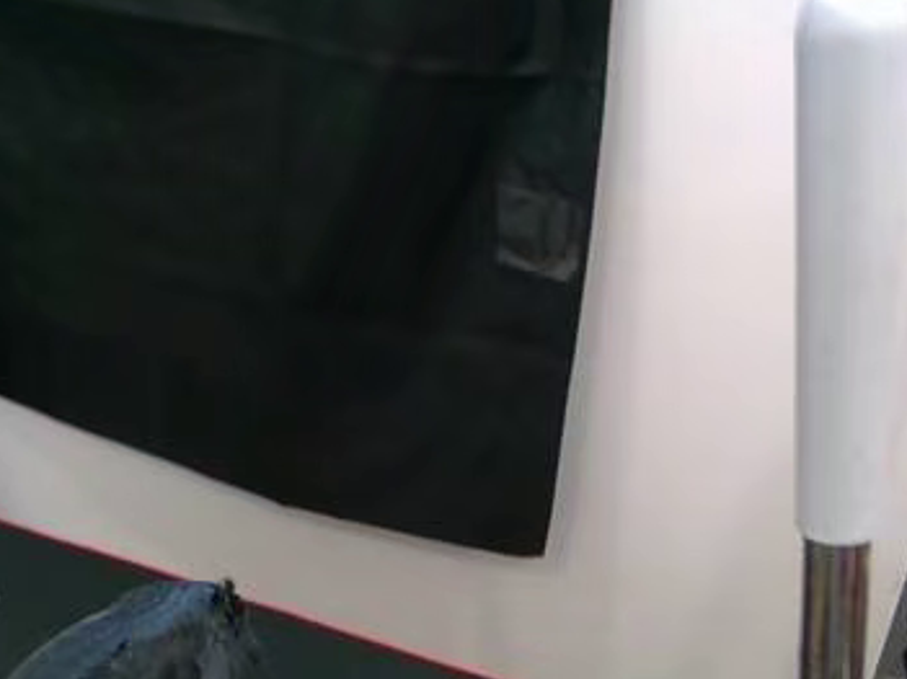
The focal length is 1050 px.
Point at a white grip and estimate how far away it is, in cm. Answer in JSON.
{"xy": [866, 63], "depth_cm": 19.5}
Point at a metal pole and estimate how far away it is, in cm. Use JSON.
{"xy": [838, 571], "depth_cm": 26.0}
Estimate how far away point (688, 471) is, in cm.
79.6
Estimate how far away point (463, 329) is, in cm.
74.3
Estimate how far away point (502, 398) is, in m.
0.755
